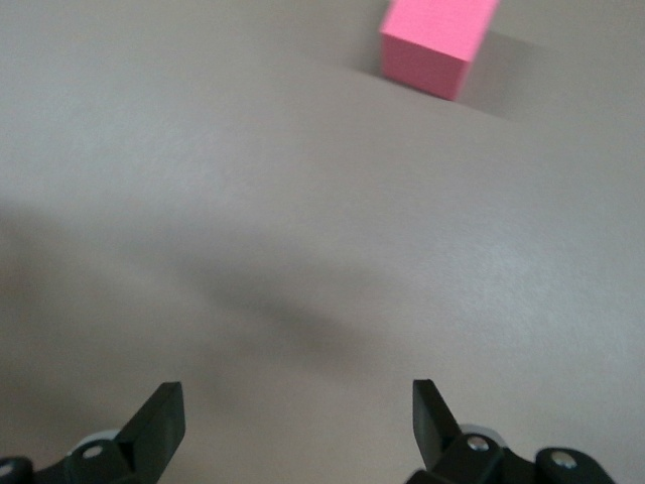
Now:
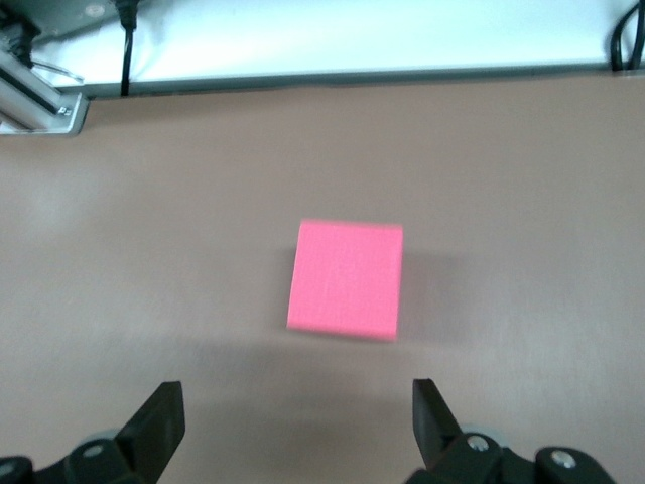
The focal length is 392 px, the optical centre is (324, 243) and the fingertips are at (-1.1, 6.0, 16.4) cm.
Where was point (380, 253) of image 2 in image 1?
out of view
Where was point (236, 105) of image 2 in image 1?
out of view
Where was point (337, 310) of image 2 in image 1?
[427, 26]
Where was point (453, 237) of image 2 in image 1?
[537, 28]
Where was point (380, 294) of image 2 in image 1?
[466, 23]
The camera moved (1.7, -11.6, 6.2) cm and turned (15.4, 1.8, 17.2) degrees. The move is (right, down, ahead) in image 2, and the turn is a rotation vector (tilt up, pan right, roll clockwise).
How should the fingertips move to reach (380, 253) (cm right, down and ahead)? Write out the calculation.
In image 1: out of view, so can't triangulate
Depth by eye ≈ 21.5 cm
Right of the camera = (x - centre x) * depth / focal length = (380 - 324) * 21.5 / 392 = 3.1 cm
Down from the camera = (y - centre y) * depth / focal length = (253 - 243) * 21.5 / 392 = 0.5 cm
From the fingertips = (right, down, depth) - fingertips = (3.1, 0.5, 21.5) - (-1.1, 6.0, 16.4) = (4.2, -5.5, 5.1) cm
Is that point where the fingertips would close? no
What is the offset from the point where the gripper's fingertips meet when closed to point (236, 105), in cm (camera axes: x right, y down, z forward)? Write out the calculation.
In image 1: out of view, so can't triangulate
Depth by eye ≈ 33.5 cm
Right of the camera = (x - centre x) * depth / focal length = (236 - 324) * 33.5 / 392 = -7.5 cm
Down from the camera = (y - centre y) * depth / focal length = (105 - 243) * 33.5 / 392 = -11.8 cm
From the fingertips = (right, down, depth) - fingertips = (-7.5, -11.8, 33.5) - (-1.1, 6.0, 16.4) = (-6.4, -17.8, 17.1) cm
Is that point where the fingertips would close? no
